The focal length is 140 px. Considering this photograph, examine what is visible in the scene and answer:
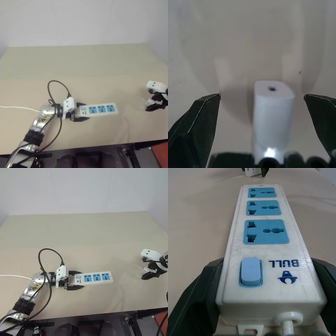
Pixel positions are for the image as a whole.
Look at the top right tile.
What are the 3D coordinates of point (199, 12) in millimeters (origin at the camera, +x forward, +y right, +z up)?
(91, -35, 48)

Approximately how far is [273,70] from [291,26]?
0.033 m

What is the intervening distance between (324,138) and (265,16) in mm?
86

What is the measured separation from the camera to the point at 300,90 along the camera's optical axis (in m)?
0.111

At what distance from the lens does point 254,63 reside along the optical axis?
0.104 metres

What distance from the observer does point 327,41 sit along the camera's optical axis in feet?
0.330

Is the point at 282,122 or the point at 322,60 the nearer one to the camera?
the point at 282,122

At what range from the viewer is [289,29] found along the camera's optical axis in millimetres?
97

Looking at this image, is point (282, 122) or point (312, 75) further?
point (312, 75)

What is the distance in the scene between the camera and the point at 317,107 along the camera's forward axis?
0.088 meters

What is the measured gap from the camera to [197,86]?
109mm

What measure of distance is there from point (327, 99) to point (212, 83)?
0.081 m

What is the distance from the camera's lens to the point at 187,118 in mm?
65

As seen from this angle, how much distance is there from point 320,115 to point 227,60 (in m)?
0.073

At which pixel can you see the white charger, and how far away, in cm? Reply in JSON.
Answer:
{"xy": [272, 115], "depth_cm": 8.2}

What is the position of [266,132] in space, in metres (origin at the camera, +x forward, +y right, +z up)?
(0.081, 0.008, -0.028)

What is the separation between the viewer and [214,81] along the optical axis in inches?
4.25
